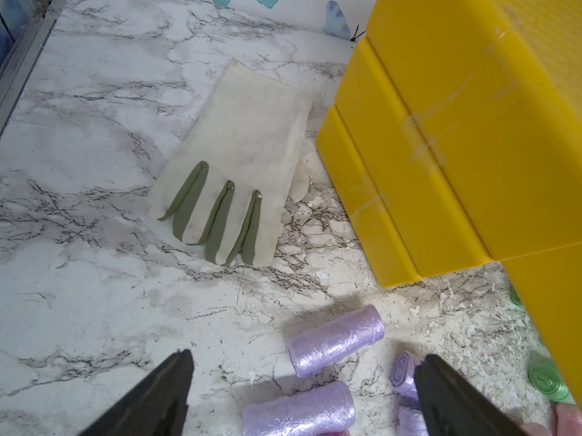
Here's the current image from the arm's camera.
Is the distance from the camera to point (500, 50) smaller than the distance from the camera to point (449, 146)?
Yes.
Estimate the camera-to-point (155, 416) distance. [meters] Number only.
0.076
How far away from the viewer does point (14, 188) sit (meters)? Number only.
0.266
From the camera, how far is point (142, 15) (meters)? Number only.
0.371
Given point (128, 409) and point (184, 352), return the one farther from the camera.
point (184, 352)
